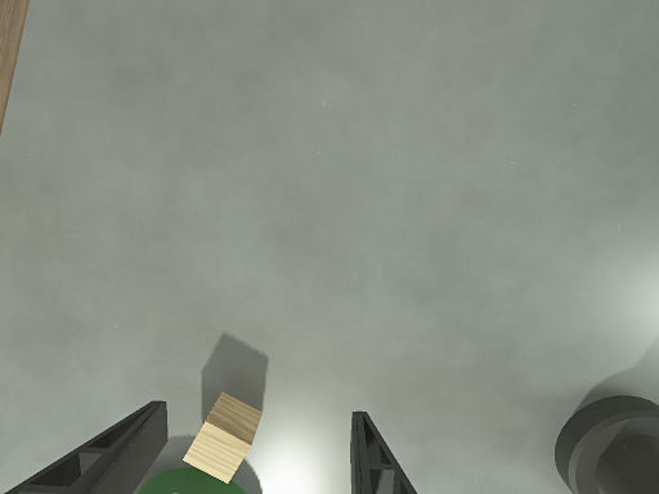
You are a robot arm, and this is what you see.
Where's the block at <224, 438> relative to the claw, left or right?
Left.
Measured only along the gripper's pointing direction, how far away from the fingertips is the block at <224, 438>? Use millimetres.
99mm.
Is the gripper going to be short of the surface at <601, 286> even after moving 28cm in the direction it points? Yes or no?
No.
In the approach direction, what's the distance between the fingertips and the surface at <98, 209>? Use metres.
0.131m.
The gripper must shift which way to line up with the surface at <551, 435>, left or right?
Right.
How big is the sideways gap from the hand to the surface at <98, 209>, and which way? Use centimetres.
Left: 13.8cm.
